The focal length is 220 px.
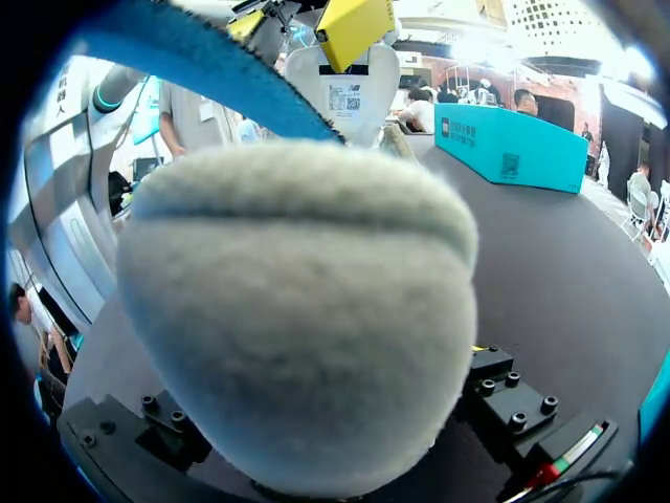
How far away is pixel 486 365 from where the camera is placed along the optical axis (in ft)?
0.197

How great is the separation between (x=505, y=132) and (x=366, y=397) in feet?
1.355

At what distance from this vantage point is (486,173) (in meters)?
0.332

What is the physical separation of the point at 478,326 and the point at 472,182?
0.966ft

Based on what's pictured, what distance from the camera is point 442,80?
403.8cm

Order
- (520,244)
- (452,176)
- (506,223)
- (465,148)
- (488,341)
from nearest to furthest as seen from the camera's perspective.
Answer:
(488,341) < (520,244) < (506,223) < (452,176) < (465,148)

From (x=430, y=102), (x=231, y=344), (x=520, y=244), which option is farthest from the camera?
(x=430, y=102)

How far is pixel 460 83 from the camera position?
3500 millimetres

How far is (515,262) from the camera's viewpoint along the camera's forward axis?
0.547 feet

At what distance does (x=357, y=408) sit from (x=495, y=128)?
413mm

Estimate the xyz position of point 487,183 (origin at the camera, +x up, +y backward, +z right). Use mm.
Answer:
(130, -319, 241)

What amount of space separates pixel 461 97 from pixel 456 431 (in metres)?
5.580

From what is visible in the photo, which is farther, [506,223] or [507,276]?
[506,223]

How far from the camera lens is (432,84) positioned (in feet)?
13.865

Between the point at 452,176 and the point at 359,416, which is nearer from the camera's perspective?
the point at 359,416

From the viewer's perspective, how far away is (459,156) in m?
0.434

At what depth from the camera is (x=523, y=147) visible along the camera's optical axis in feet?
0.863

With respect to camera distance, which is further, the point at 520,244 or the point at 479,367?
the point at 520,244

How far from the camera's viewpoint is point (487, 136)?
0.296 meters

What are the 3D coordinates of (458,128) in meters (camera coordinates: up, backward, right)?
(0.301, -0.404, 0.251)

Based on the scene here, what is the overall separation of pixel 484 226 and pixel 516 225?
0.052 m

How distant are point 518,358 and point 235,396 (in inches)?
5.96

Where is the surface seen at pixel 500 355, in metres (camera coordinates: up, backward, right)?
(-0.037, -0.063, 0.057)
